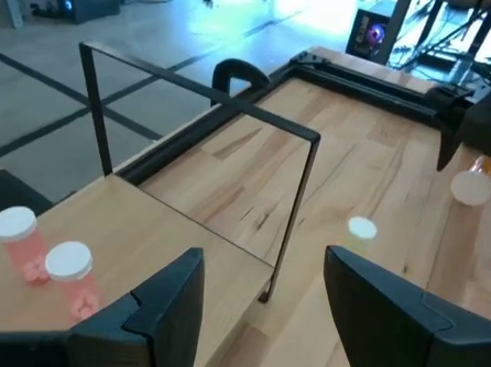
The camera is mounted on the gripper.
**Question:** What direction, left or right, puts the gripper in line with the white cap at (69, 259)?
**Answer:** Left.

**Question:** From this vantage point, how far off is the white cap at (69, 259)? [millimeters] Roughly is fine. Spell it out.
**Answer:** Two hundred seventeen millimetres.

